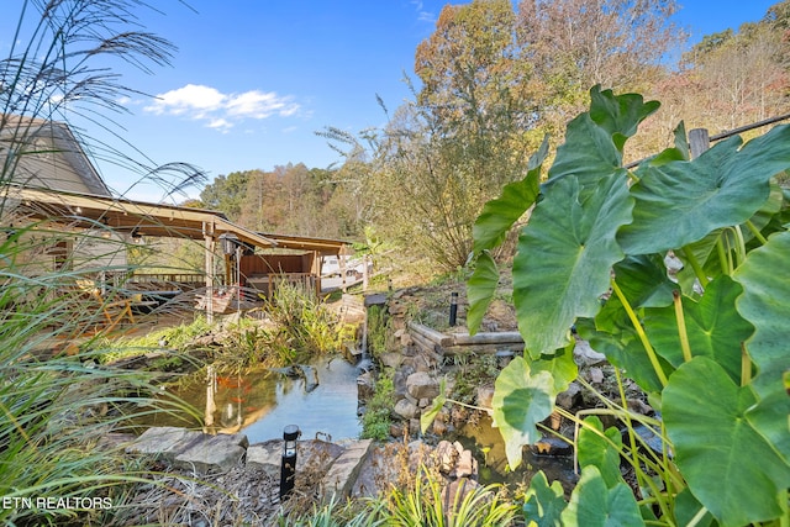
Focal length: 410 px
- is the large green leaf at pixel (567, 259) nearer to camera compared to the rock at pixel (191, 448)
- Yes
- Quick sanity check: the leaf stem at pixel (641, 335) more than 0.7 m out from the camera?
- Yes
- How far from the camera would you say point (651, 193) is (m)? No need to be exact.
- 1.14 m
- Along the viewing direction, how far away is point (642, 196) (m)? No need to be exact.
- 1.14 m
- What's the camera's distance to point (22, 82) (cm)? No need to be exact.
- 153 cm
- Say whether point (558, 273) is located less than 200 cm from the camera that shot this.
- Yes
